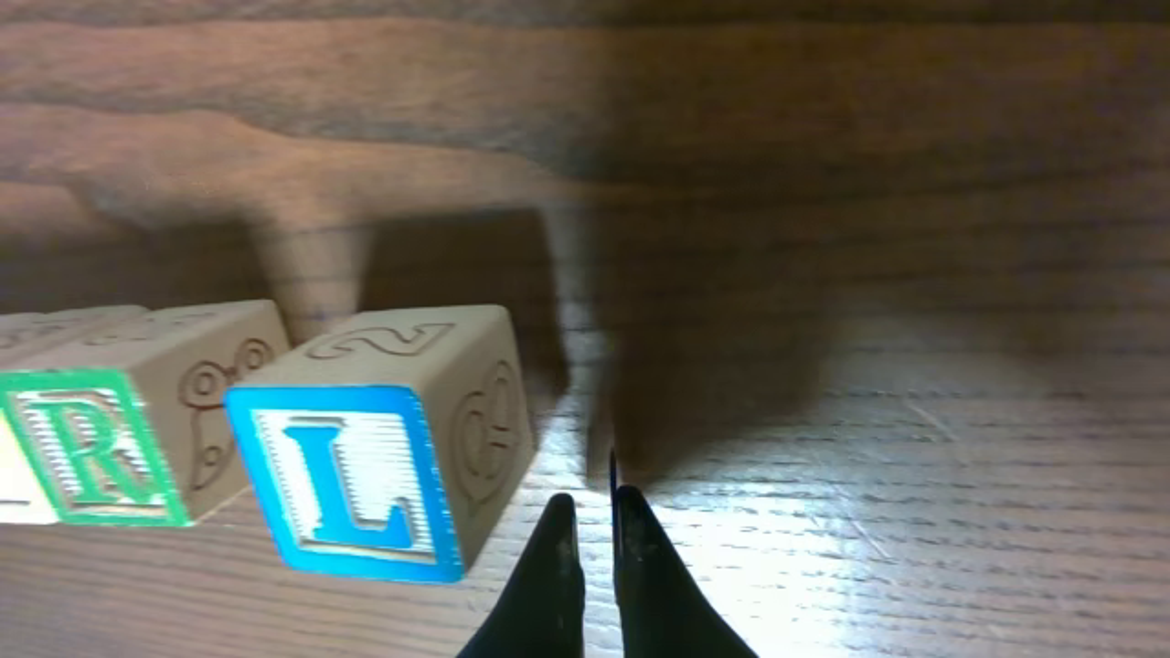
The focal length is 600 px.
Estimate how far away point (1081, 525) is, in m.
0.085
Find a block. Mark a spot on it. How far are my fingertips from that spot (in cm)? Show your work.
Where the fingertips would meet: at (578, 544), depth ≈ 9.5 cm
Block: at (379, 421), depth ≈ 7.3 cm
Forward = object depth - fingertip depth = 7.3 - 9.5 = -2.2 cm
Right of the fingertips ≈ -2.4 cm
Down from the fingertips ≈ -2.3 cm
Distance = sqrt(forward^2 + right^2 + down^2) = sqrt((-2.2)^2 + (-2.4)^2 + (-2.3)^2) = 4.0 cm
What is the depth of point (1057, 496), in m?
0.085
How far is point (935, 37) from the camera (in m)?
0.070
